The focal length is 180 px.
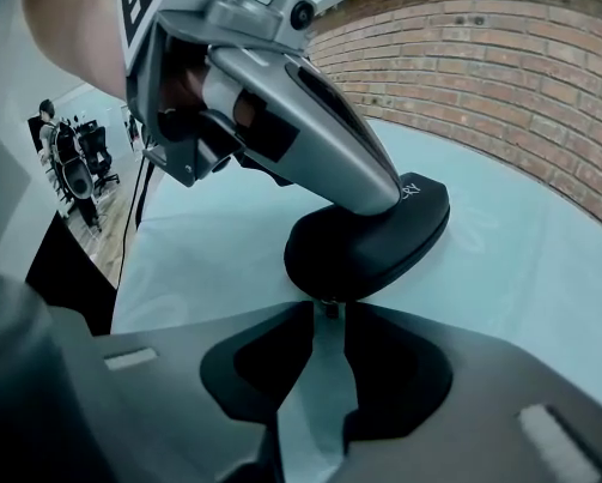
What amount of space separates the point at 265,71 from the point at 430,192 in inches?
5.41

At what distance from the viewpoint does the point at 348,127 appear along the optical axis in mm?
87

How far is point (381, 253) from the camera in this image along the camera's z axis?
95mm

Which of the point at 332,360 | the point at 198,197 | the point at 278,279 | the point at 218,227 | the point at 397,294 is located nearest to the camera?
the point at 332,360

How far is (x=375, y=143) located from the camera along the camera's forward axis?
95mm

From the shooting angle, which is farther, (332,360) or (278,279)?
(278,279)

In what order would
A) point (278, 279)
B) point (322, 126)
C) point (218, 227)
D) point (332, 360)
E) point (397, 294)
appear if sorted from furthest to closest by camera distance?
point (218, 227) → point (278, 279) → point (397, 294) → point (332, 360) → point (322, 126)

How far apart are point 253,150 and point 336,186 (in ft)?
0.161

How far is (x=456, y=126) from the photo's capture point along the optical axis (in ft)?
1.333

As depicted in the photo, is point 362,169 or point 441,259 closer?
point 362,169

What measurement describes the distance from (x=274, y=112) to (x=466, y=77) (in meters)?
0.738

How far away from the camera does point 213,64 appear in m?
0.063

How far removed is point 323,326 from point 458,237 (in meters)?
0.163

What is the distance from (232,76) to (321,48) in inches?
55.79

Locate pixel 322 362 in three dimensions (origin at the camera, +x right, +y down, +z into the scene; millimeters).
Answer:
(10, 71, 98)

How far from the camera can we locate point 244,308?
0.127 m

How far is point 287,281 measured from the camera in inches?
5.51

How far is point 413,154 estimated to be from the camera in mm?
327

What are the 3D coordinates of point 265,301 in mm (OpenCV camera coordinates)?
(-26, 43, 130)

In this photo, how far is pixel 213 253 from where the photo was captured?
16.7cm

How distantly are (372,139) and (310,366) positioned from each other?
0.141m

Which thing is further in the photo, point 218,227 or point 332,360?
point 218,227

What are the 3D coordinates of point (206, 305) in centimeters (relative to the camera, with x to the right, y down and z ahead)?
(-7.1, 4.8, 13.0)
